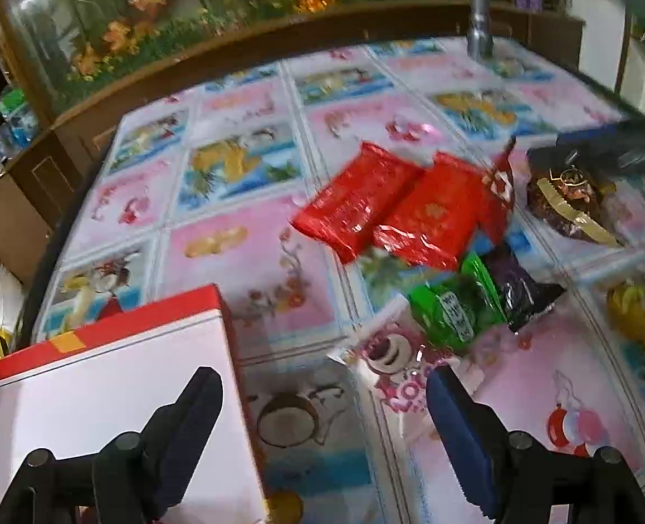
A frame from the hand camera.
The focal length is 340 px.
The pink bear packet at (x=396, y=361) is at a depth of 153 mm.
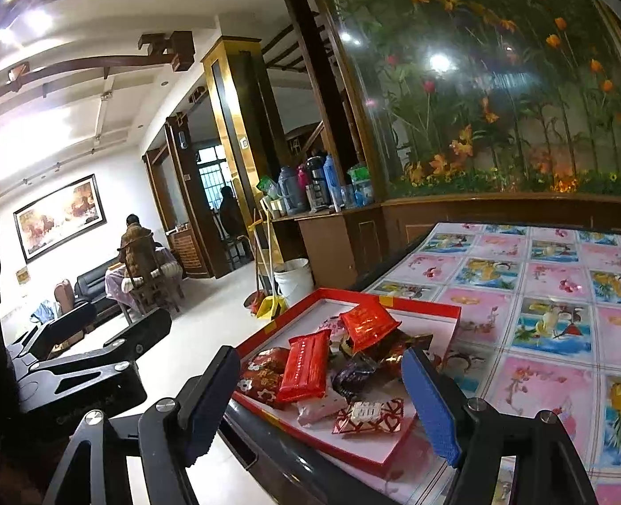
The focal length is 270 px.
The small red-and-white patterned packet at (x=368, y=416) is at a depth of 215 mm.
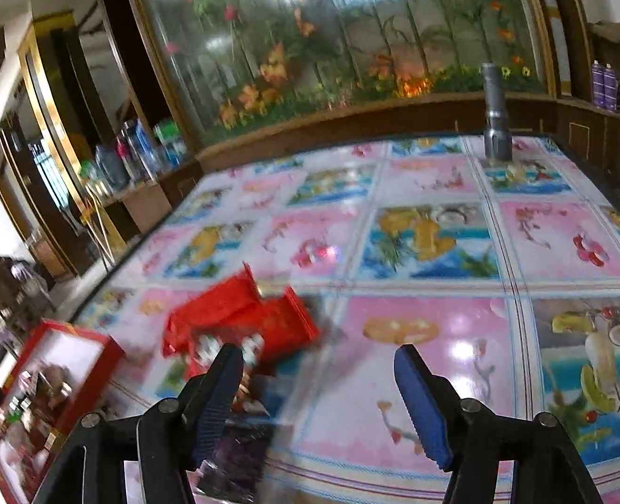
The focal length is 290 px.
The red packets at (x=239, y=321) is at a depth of 223 mm.
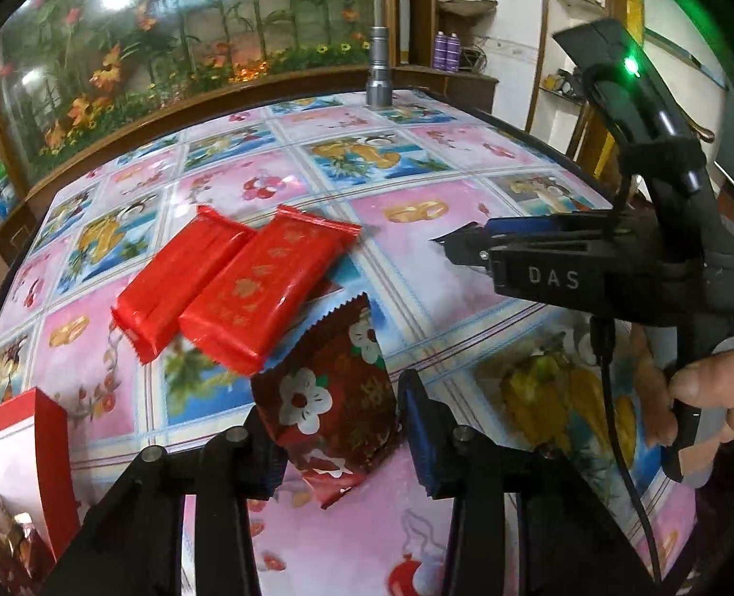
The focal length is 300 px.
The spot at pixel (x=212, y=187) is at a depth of 247 mm.
